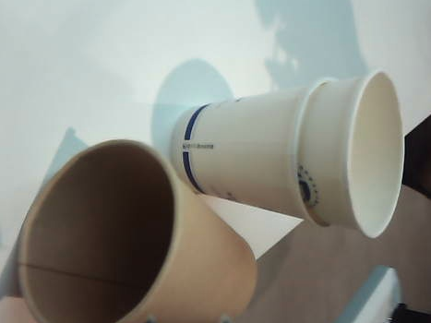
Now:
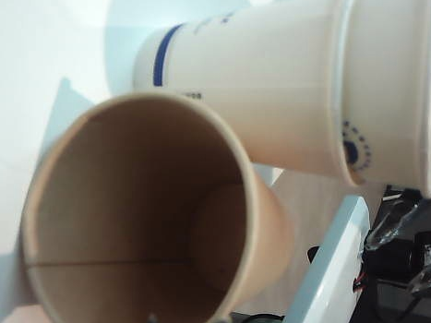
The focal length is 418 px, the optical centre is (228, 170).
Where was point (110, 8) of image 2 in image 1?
[161, 90]
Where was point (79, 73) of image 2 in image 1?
[136, 130]
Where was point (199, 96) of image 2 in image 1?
[212, 146]
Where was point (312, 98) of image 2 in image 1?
[280, 150]
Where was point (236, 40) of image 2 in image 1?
[240, 113]
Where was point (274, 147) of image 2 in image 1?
[259, 185]
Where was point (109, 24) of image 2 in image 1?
[159, 100]
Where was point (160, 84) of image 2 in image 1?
[188, 139]
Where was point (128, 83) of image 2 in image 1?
[168, 139]
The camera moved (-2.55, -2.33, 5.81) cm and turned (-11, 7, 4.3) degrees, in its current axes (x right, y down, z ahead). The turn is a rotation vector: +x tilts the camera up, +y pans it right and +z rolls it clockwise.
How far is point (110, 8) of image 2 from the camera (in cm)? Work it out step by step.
Same point in image 1: (161, 90)
Lens distortion: small
Without the rotation = (161, 90) rotated by (11, -7, -4.3) degrees = (92, 7)
Parallax in x = 92 - 110 = -18 px
Pixels from centre = 92 - 228 = -136 px
Depth = (focal length · move right - pixels from centre · move ahead) / parallax = (418 · (-2.55) - (-136) · 5.81) / (-18) = (-1065.9 - (-790.16)) / (-18) = -275.74 / (-18) = 15.3 cm
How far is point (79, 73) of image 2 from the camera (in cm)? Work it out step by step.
Same point in image 1: (136, 130)
Lens distortion: small
Without the rotation = (136, 130) rotated by (11, -7, -4.3) degrees = (70, 53)
Parallax in y = 53 - 73 = -20 px
Pixels from centre = 53 - 170 = -117 px
Depth = (focal length · move down - pixels from centre · move ahead) / parallax = (418 · (-2.33) - (-117) · 5.81) / (-20) = (-973.94 - (-679.77)) / (-20) = -294.17 / (-20) = 14.7 cm
